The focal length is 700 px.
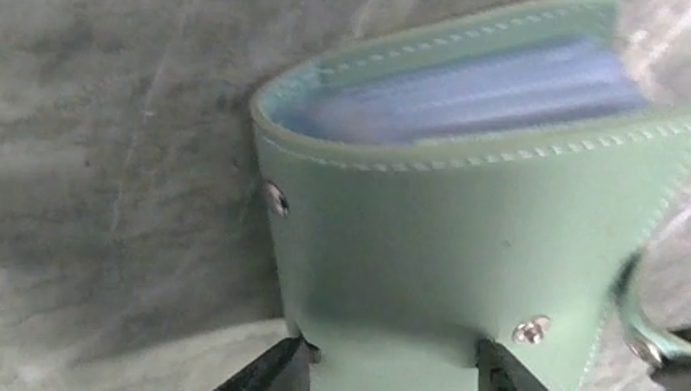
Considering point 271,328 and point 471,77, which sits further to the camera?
point 271,328

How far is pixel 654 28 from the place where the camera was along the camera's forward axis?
15.7cm

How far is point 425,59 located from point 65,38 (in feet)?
0.190

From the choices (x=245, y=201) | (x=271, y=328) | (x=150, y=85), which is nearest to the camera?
(x=150, y=85)

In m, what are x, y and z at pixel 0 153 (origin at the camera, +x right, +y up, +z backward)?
(-0.049, 0.006, -0.107)

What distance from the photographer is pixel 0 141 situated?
106 mm

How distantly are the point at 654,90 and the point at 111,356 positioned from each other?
14.0 cm

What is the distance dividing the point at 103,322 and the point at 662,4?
0.442 ft

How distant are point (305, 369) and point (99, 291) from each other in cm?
4.2

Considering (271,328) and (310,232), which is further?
(271,328)

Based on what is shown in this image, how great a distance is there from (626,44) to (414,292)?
7.8 centimetres

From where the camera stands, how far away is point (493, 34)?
0.129 metres

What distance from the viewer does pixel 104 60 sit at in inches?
4.18

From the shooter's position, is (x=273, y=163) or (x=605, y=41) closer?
(x=273, y=163)

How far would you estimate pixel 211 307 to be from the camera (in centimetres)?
14.7

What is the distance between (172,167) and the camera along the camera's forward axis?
12.2cm

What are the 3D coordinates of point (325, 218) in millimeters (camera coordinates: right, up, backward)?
(-3, -4, -120)

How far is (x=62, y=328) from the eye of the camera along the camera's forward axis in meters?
0.132

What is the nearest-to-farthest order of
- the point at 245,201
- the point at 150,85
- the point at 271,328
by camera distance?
1. the point at 150,85
2. the point at 245,201
3. the point at 271,328

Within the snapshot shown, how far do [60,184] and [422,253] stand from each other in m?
0.059

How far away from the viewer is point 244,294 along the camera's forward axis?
0.488 ft

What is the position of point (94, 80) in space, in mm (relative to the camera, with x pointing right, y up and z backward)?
(-36, 16, -107)

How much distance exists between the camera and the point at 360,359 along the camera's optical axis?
14.3cm
